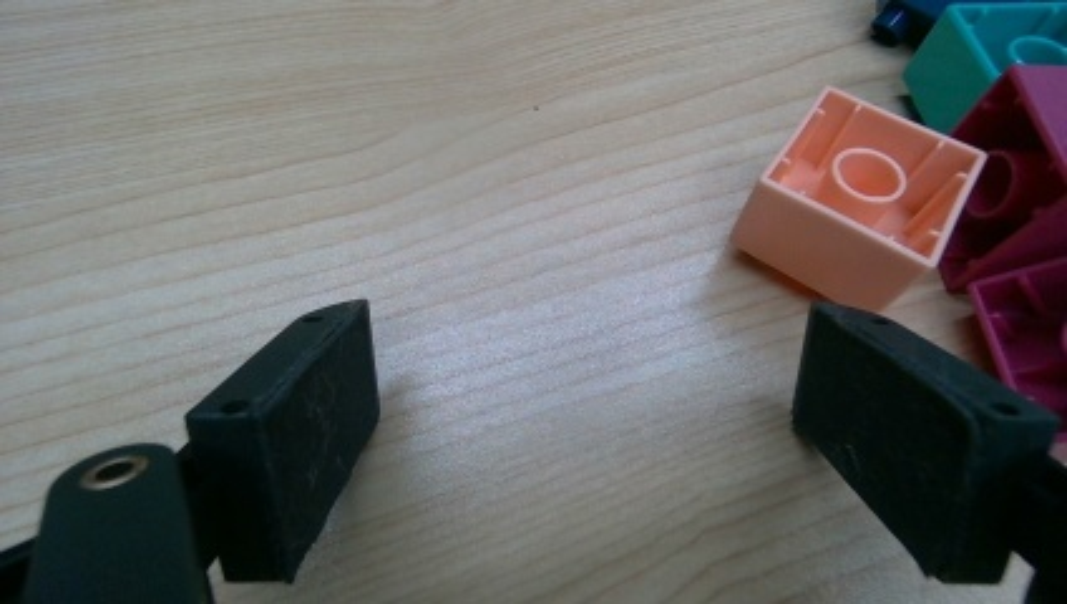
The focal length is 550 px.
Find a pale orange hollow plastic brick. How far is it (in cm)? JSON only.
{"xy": [846, 220], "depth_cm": 9.3}
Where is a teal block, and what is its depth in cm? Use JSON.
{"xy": [987, 39], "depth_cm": 12.6}
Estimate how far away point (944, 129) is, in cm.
12.6
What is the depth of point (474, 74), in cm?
14.7
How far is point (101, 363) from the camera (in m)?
0.107
